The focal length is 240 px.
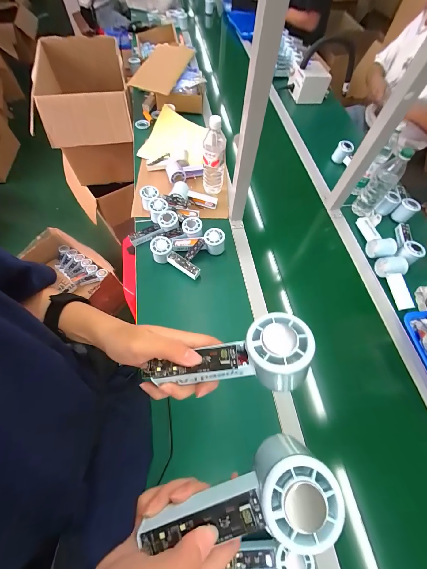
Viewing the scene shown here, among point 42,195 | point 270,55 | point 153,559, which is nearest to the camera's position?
point 153,559

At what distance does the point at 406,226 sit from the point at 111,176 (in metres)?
1.32

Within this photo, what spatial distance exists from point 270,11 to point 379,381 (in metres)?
1.09

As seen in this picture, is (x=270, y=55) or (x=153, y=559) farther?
(x=270, y=55)

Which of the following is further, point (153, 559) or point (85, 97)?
point (85, 97)

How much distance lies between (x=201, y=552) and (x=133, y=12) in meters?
2.40

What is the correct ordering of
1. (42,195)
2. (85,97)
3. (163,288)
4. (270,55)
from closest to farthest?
(270,55) → (163,288) → (85,97) → (42,195)

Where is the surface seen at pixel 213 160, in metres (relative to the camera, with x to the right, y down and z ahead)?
(0.000, -0.362, 0.693)

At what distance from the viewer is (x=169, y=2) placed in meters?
1.56

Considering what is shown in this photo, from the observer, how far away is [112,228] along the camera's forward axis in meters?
1.34

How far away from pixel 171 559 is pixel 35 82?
1737mm

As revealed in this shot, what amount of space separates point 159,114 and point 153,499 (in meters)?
1.18

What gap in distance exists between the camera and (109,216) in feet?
4.16

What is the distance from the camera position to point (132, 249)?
889mm

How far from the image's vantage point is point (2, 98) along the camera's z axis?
189.5 centimetres

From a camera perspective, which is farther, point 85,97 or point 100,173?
point 100,173

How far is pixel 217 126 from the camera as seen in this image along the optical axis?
2.072 ft

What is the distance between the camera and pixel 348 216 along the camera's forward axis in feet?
2.61

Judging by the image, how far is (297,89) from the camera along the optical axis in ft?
3.57

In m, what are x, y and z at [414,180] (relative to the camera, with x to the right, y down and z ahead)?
(1.375, -0.714, 1.620)

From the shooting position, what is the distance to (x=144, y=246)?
69.0 centimetres

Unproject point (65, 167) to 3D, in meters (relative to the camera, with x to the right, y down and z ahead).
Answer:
(-0.728, -0.575, 1.164)

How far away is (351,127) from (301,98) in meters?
0.28
